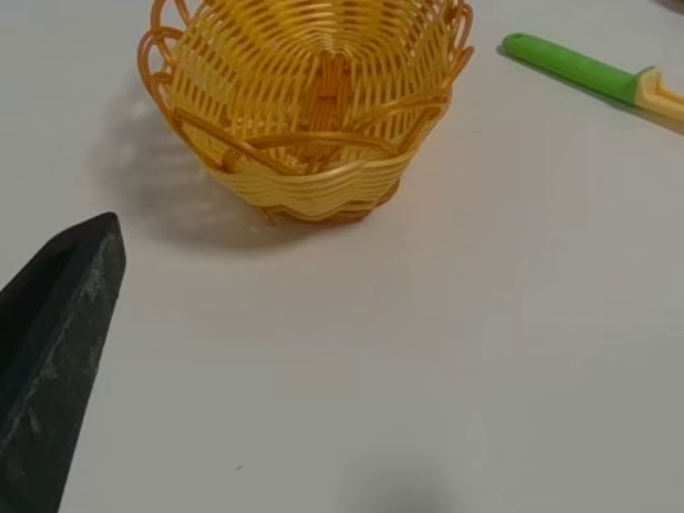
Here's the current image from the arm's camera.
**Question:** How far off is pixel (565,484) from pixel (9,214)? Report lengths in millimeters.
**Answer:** Approximately 219 mm.

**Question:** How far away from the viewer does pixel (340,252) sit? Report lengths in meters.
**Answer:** Looks like 0.281 m.

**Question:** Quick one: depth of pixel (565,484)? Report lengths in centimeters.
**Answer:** 20.7 cm.

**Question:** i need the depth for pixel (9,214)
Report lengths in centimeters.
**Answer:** It's 30.9 cm away.

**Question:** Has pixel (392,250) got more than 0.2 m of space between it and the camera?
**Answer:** yes

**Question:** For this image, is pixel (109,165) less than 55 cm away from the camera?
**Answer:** yes

